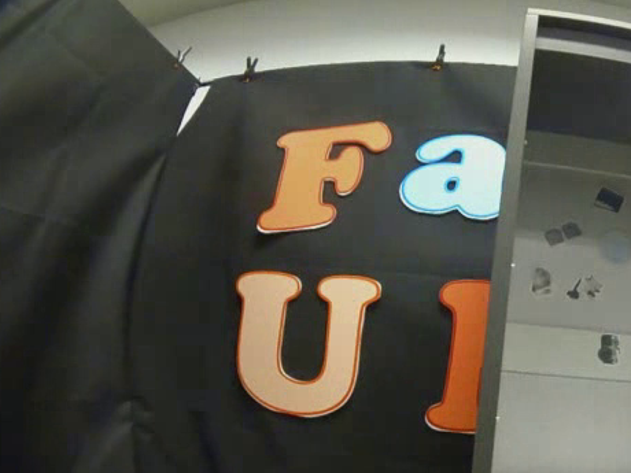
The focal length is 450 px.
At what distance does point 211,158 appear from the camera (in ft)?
3.617

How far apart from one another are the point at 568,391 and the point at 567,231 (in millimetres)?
274

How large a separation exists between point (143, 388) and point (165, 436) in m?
0.129

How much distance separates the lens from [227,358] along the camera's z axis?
0.906 m

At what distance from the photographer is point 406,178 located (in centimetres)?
90.1

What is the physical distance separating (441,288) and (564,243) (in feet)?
0.877

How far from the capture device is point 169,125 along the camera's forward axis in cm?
114.3

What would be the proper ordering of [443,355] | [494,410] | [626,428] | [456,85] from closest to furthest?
[494,410]
[626,428]
[443,355]
[456,85]

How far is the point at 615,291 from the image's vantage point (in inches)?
20.14

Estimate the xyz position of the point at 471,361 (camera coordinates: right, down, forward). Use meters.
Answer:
(0.265, 0.245, 0.693)

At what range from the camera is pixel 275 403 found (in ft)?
2.706

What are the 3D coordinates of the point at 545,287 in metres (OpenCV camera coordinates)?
(0.323, 0.076, 0.555)

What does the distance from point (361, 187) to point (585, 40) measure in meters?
0.574

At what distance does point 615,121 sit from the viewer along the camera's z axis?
52.4 centimetres

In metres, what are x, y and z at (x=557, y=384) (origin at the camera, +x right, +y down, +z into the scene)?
(0.318, 0.223, 0.488)

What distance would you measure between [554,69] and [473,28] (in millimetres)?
799

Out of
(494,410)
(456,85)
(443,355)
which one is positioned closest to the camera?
(494,410)

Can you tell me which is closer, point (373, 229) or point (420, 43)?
point (373, 229)

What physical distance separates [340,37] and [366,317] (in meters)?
0.935

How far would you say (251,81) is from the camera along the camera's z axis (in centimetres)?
119.0

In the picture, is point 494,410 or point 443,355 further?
point 443,355

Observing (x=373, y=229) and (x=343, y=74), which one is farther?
(x=343, y=74)

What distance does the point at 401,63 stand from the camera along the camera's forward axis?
1081 millimetres
